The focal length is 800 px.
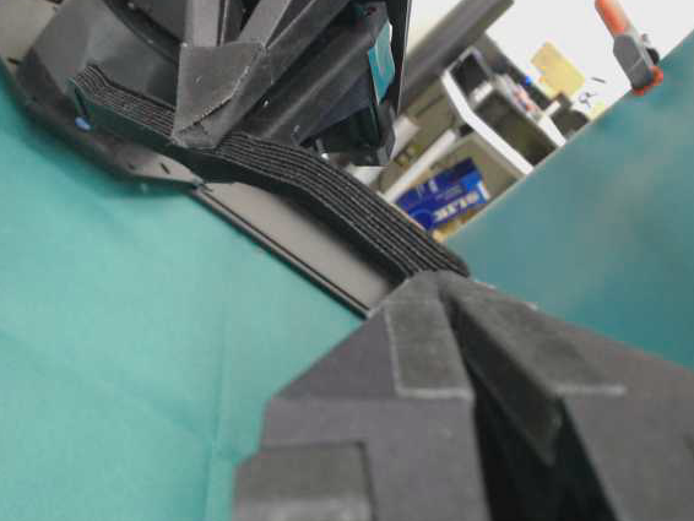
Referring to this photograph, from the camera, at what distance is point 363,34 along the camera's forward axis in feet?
0.81

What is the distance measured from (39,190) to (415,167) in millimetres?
2207

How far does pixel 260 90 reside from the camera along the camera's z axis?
209mm

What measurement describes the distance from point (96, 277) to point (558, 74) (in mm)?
2918

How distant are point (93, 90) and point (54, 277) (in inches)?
9.97

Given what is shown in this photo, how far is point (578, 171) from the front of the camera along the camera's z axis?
0.77 metres

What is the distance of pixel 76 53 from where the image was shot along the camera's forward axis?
0.55 meters

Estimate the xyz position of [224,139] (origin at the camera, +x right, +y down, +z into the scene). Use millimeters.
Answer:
(-31, -31, 203)

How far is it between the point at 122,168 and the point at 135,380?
176 millimetres

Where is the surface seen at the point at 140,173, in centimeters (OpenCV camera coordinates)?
(-14.6, -6.2, 56.3)

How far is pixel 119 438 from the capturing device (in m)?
0.40

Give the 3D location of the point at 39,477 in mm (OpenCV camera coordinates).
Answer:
(-137, 97, 351)

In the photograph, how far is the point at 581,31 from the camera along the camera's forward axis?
3.06 metres

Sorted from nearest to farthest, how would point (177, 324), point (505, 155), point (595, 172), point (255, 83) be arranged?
1. point (255, 83)
2. point (177, 324)
3. point (595, 172)
4. point (505, 155)

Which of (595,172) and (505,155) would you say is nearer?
(595,172)

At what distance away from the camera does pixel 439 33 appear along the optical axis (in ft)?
8.88

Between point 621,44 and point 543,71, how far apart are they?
7.976ft

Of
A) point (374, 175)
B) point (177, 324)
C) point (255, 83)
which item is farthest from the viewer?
point (374, 175)

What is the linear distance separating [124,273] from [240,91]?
0.33 meters

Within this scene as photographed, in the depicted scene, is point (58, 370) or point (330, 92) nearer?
point (330, 92)

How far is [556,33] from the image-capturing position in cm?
307.8

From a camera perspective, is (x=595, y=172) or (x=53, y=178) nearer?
(x=53, y=178)

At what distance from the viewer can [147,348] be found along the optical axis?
18.46 inches
